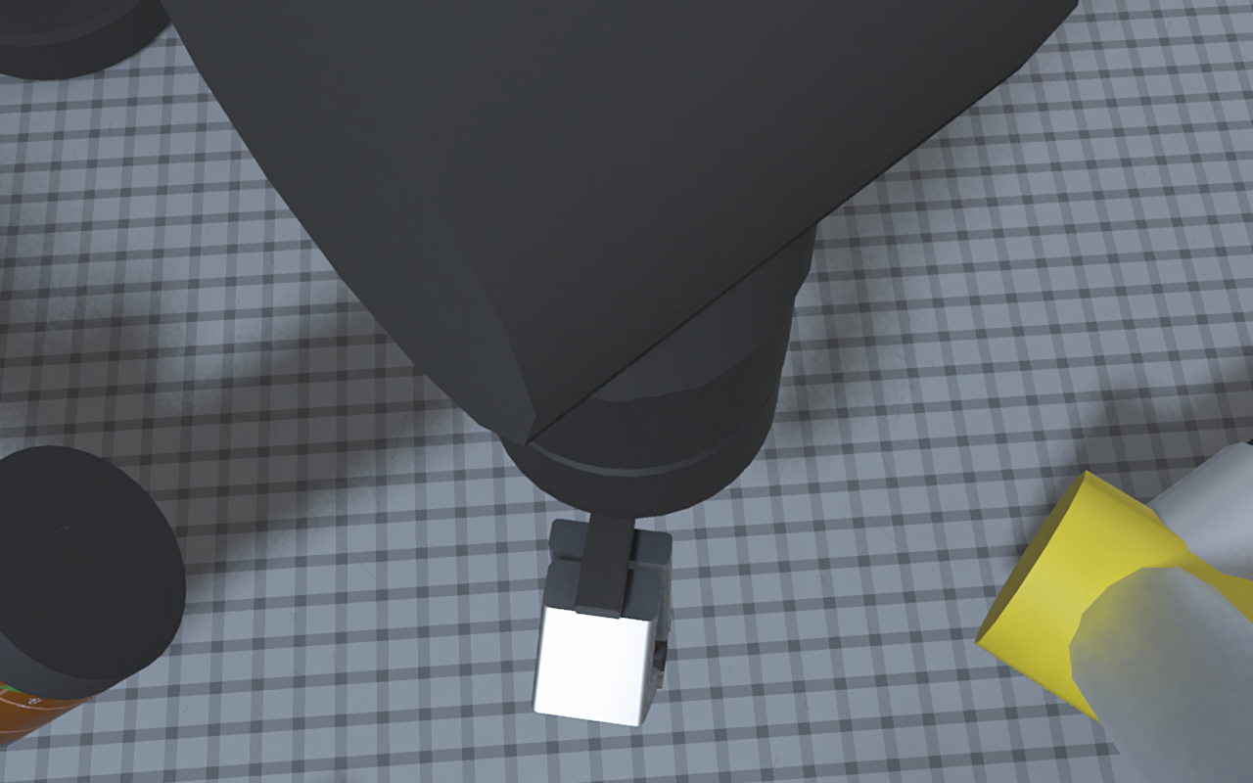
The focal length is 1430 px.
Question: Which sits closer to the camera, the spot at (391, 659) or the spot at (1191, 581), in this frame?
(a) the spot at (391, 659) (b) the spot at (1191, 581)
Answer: (b) the spot at (1191, 581)

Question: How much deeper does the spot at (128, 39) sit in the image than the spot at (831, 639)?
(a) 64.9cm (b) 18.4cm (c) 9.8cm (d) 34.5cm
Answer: (c) 9.8cm

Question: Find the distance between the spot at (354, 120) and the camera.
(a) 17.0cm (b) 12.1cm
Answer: (a) 17.0cm

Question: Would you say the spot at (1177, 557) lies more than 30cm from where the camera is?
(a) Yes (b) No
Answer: (a) Yes

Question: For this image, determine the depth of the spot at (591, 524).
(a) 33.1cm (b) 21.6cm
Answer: (a) 33.1cm

